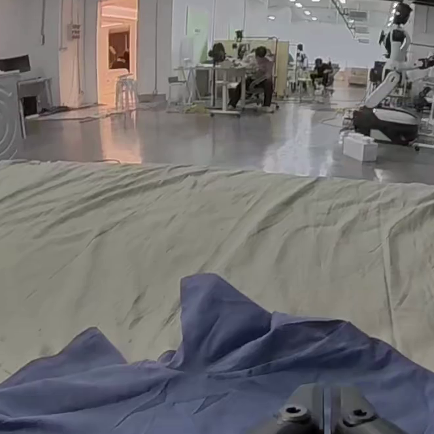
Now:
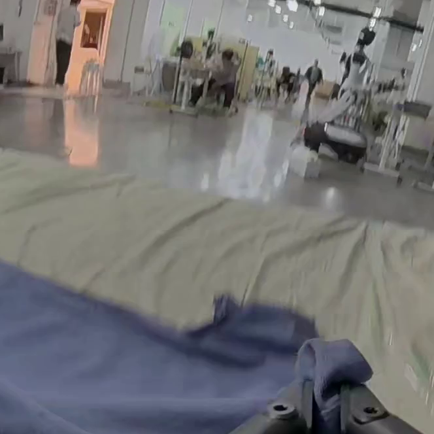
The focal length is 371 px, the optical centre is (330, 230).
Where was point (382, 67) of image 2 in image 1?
[415, 46]
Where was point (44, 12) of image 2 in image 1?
[68, 37]
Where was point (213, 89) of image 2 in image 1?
[251, 89]
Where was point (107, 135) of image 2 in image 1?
[150, 147]
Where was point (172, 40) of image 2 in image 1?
[201, 47]
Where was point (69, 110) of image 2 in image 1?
[107, 129]
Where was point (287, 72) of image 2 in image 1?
[320, 64]
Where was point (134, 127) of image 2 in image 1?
[176, 136]
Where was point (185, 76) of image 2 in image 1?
[221, 79]
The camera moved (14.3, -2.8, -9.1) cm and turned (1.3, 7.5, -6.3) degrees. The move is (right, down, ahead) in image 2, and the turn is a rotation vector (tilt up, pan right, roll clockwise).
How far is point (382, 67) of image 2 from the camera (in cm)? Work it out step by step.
In image 1: (415, 46)
Lens distortion: too large to triangulate
Estimated depth ≈ 676.4 cm
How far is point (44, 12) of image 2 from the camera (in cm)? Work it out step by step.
In image 1: (68, 37)
Lens distortion: too large to triangulate
Estimated depth ≈ 482.7 cm
